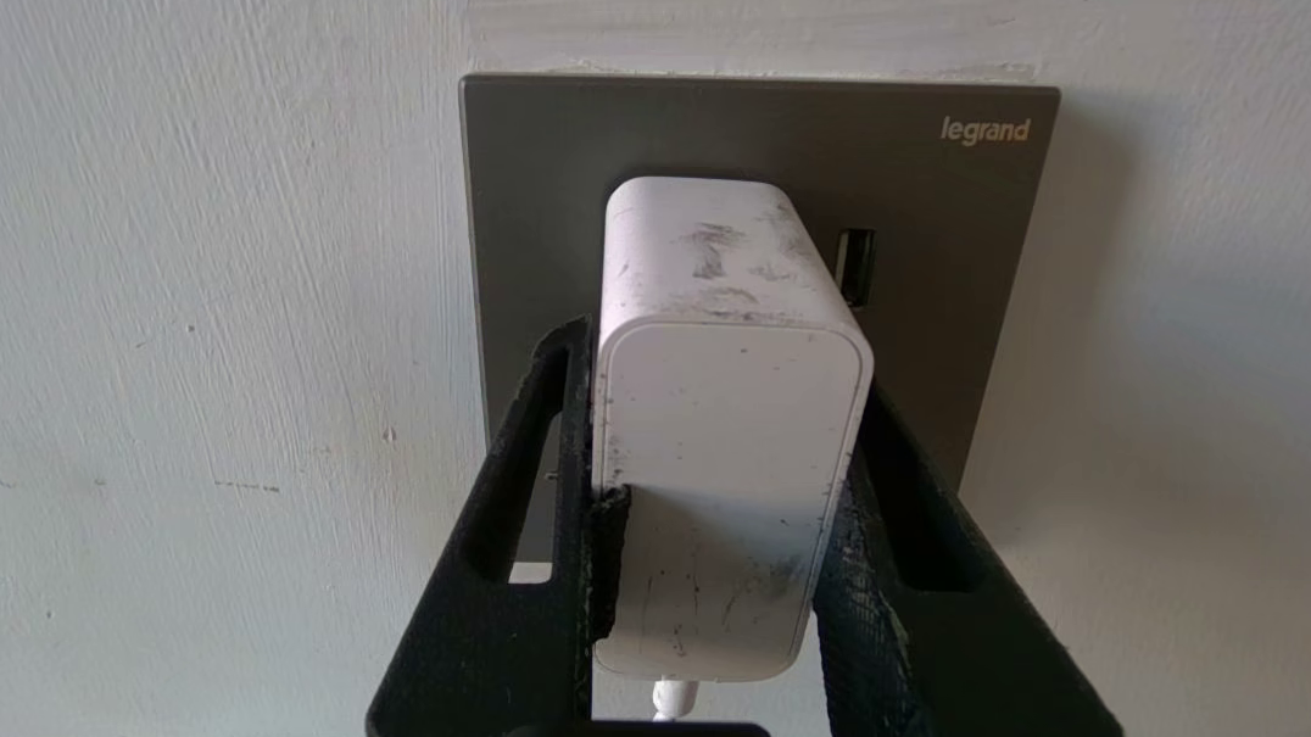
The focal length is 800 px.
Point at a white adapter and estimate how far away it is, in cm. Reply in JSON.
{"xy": [735, 355], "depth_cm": 8.8}
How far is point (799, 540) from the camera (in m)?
0.101
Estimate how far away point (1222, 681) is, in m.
0.204
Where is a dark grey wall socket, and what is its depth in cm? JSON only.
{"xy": [902, 162], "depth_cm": 12.6}
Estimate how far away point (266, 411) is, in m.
0.161
